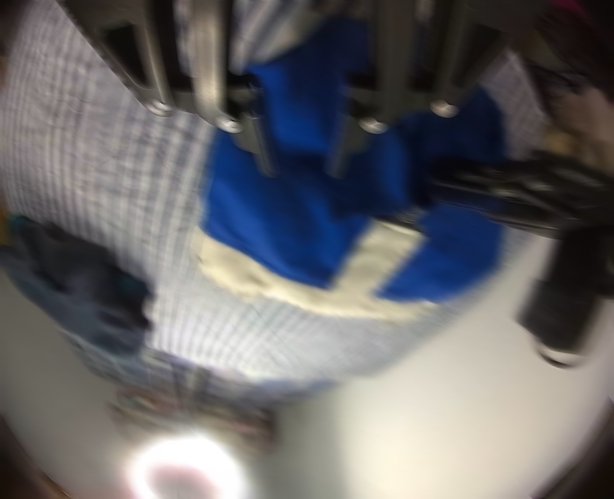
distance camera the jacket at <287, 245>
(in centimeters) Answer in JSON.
{"value_cm": 18.1}
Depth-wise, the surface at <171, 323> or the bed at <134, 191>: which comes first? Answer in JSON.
{"value": "bed at <134, 191>"}
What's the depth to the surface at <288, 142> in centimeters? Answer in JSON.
{"value_cm": 14.1}
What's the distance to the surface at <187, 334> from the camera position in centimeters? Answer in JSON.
{"value_cm": 34.4}
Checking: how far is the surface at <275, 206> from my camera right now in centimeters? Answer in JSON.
{"value_cm": 15.8}
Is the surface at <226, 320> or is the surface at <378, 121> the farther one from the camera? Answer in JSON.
{"value": "surface at <226, 320>"}
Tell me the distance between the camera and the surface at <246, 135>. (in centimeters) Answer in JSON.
{"value_cm": 8.1}
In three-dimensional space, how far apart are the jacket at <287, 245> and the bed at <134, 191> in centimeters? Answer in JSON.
{"value_cm": 16.3}
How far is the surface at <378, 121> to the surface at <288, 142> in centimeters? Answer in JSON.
{"value_cm": 8.1}
